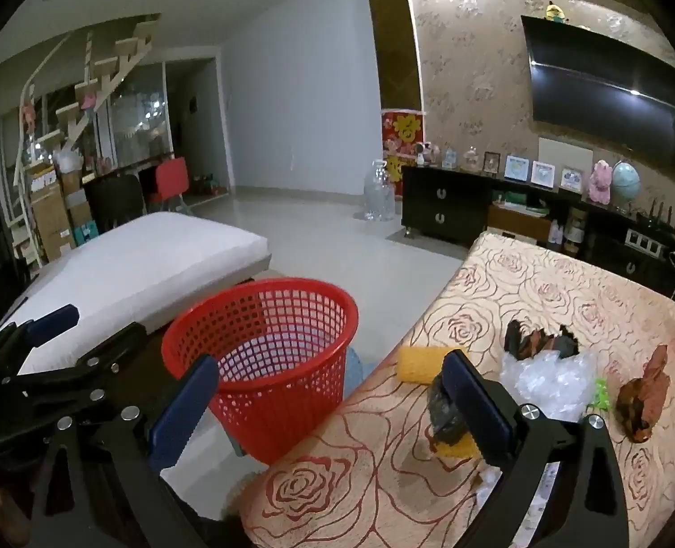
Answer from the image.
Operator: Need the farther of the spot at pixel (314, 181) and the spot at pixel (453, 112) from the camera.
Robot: the spot at pixel (314, 181)
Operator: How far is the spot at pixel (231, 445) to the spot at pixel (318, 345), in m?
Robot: 0.45m
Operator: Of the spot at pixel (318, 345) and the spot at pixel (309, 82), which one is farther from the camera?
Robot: the spot at pixel (309, 82)
